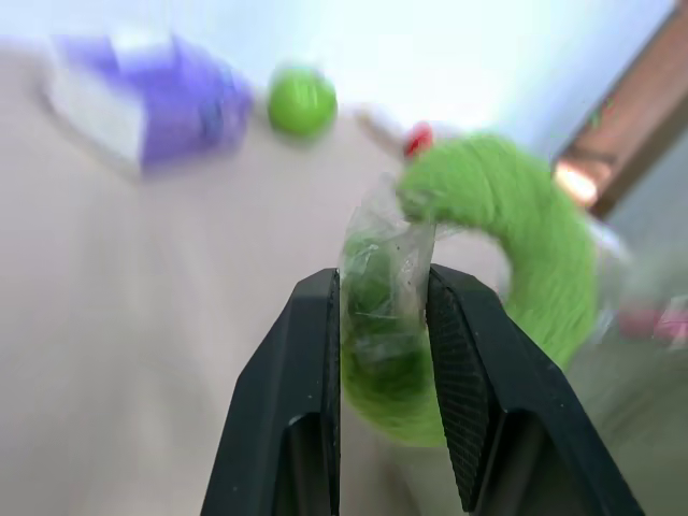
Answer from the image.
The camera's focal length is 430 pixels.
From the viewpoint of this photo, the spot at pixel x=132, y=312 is 219 mm away.
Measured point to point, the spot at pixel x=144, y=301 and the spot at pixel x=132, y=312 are 10 mm apart.
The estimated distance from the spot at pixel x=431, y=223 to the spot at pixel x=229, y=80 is 324 mm.
